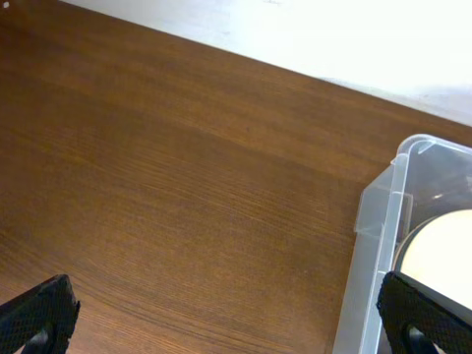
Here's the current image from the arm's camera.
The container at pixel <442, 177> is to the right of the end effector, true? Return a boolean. true
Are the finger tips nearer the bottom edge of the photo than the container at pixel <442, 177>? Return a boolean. True.
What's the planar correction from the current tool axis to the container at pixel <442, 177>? Move the gripper 253 mm right and 94 mm down.
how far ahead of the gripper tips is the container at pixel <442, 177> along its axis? 270 mm ahead.
